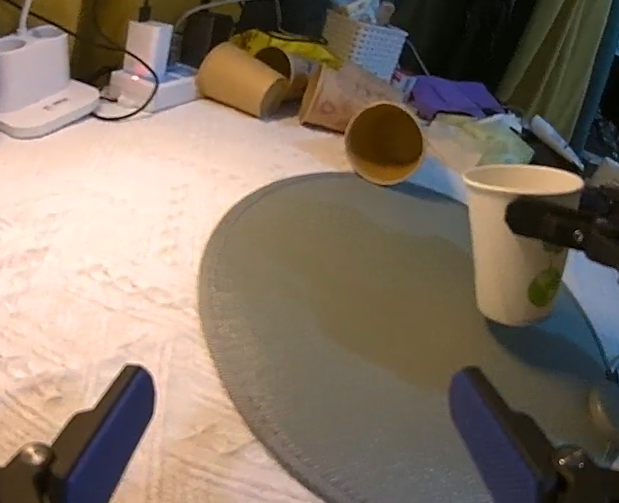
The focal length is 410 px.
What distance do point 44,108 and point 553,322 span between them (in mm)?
468

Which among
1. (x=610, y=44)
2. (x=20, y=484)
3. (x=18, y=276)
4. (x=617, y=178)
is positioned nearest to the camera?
(x=20, y=484)

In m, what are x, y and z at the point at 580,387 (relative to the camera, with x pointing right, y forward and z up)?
(0.190, 0.227, -0.093)

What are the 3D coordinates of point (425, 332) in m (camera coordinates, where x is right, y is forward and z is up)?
(0.069, 0.232, -0.047)

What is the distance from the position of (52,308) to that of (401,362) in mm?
181

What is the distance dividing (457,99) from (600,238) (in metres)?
0.546

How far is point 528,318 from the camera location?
20.8 centimetres

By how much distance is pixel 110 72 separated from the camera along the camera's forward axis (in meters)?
0.369

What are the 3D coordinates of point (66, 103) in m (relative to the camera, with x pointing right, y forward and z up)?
(-0.223, 0.311, 0.139)

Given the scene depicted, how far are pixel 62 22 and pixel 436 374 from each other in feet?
1.434

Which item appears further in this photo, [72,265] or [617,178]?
[617,178]

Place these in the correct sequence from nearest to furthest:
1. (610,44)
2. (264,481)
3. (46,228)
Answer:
(264,481)
(46,228)
(610,44)

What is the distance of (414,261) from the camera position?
286 millimetres

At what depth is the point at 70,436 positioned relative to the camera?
7.3 cm

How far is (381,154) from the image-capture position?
378mm

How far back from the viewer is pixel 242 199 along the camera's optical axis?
11.30 inches

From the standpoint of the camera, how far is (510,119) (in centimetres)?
48.5

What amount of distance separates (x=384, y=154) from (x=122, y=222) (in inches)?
9.76

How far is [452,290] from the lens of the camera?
271 millimetres

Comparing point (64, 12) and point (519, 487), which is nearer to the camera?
point (519, 487)

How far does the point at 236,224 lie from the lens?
0.262 metres

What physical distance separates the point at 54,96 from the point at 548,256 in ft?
1.368

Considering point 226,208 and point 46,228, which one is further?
point 226,208
